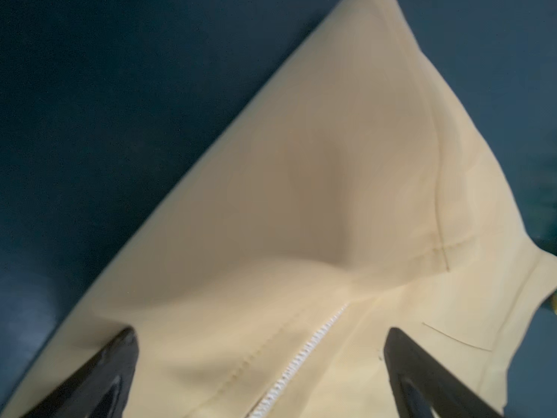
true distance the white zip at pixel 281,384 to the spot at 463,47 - 7.8 inches
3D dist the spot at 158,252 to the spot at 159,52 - 2.7 inches
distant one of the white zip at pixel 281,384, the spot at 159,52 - The white zip at pixel 281,384
